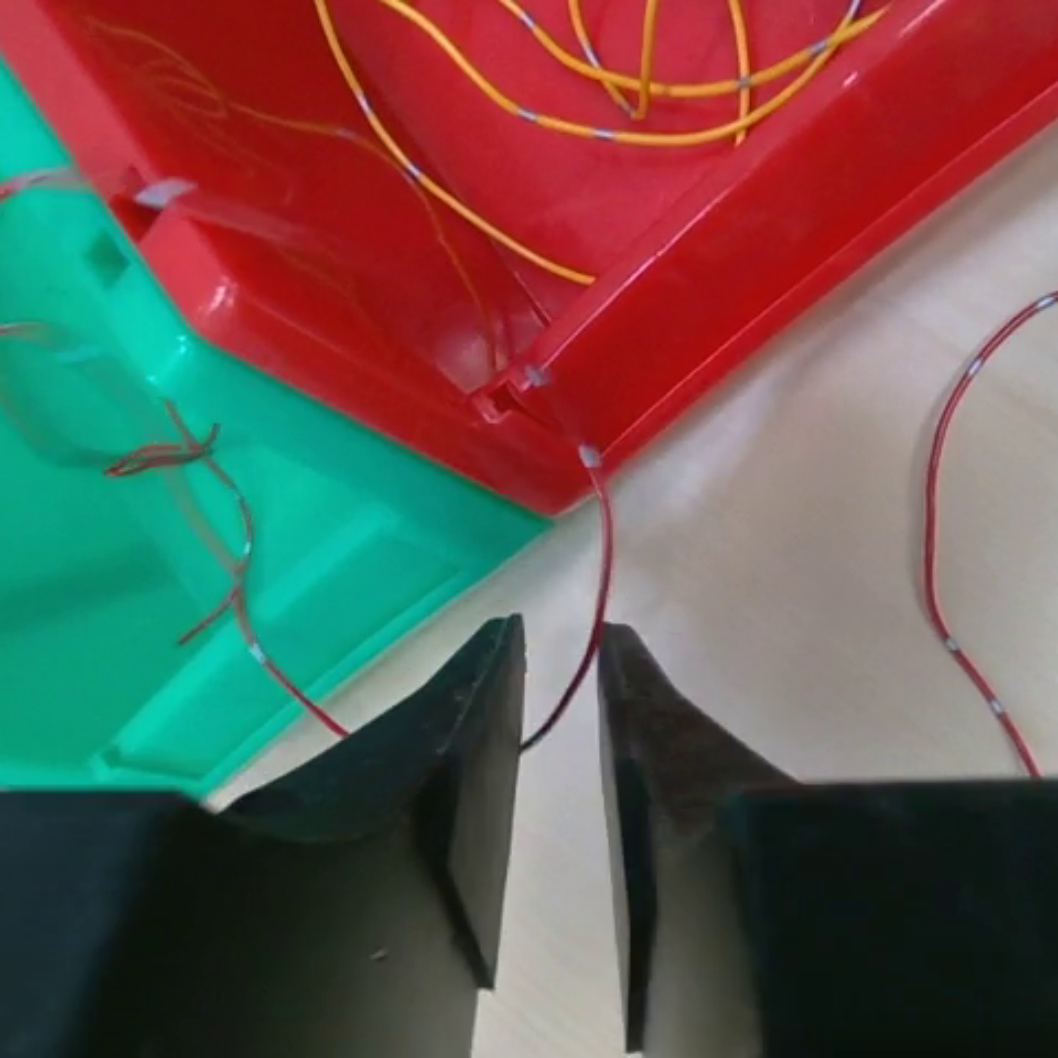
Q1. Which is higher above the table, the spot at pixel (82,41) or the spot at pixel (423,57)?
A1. spot at pixel (82,41)

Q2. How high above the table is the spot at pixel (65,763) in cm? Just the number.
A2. 5.1

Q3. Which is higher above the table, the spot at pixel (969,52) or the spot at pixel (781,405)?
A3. spot at pixel (969,52)

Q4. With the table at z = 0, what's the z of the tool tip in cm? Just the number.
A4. 3.0

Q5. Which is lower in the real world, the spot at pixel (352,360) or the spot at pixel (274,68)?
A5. spot at pixel (274,68)

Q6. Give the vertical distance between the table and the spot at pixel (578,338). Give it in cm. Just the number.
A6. 4.3

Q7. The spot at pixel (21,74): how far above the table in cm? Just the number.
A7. 7.9

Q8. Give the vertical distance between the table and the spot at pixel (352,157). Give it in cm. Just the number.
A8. 2.6

